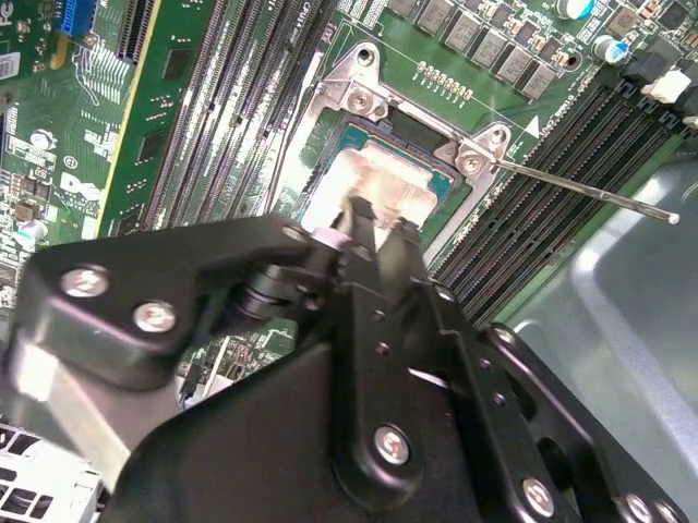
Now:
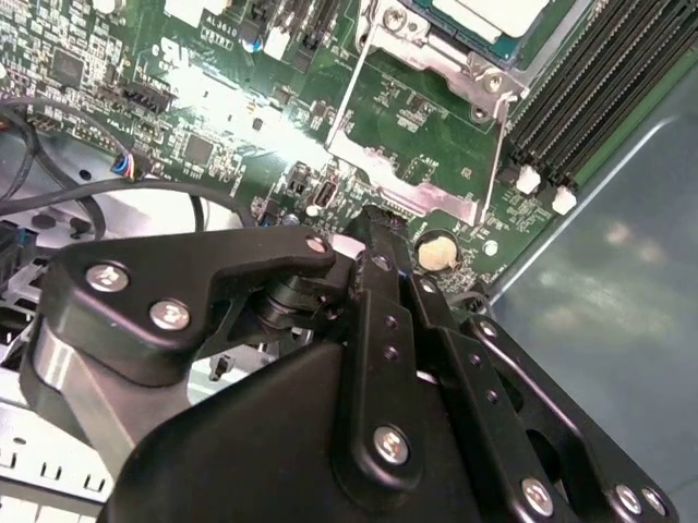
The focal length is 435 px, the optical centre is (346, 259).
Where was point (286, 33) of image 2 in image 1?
hidden
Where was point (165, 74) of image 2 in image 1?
hidden
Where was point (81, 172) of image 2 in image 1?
hidden
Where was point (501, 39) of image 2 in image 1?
hidden
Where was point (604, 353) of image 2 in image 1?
hidden
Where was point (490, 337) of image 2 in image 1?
on the gripper
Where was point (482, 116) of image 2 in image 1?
hidden
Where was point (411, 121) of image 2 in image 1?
hidden
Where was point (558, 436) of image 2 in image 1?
on the gripper
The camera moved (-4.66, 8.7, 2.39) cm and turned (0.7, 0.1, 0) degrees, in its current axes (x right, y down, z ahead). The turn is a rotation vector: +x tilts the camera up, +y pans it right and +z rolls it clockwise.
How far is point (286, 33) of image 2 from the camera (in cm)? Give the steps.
In image 1: hidden, so can't triangulate
Estimated depth ~ 15.3 cm
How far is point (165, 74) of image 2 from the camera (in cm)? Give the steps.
In image 1: hidden, so can't triangulate
Estimated depth ~ 17.6 cm
